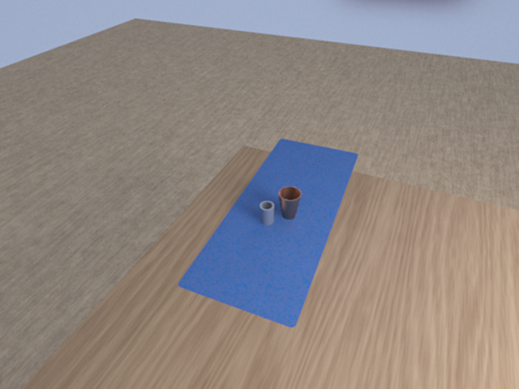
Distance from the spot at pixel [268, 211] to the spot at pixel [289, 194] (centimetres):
8.2
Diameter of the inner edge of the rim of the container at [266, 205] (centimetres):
2.8
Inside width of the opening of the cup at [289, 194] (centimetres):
5.3
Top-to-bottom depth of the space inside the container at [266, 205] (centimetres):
5.0
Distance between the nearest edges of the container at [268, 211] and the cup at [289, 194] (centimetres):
1.7
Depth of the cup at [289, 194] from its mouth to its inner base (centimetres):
6.7
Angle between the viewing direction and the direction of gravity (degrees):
50
